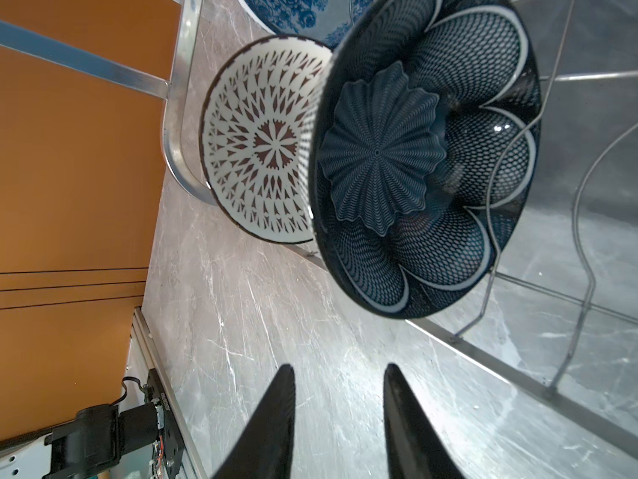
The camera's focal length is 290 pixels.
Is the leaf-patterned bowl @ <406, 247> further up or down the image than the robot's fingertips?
up
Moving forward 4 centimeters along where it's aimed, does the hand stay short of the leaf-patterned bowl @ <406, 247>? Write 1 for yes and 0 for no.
1
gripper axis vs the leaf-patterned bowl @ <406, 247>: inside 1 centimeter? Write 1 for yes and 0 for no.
0
